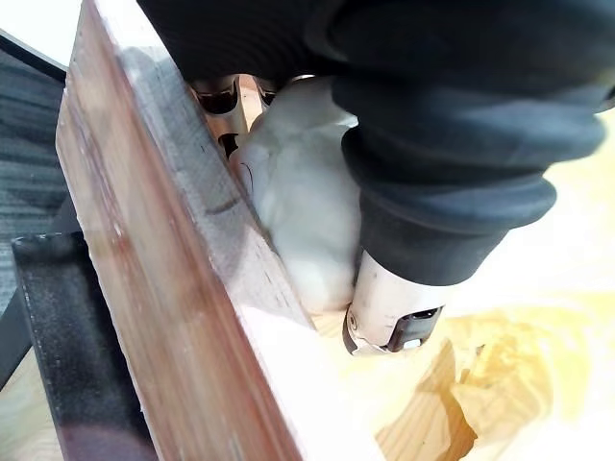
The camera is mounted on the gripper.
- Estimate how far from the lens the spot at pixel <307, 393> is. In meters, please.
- About 0.070 meters.
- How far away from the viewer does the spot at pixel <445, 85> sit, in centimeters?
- Depth: 4.6 centimeters.
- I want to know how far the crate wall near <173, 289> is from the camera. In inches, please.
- Roughly 3.8 inches.
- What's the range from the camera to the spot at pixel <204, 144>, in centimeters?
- 8.3 centimeters from the camera.
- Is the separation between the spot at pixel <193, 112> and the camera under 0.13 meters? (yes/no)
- yes
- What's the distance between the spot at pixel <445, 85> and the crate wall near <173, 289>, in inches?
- That's roughly 3.7 inches.
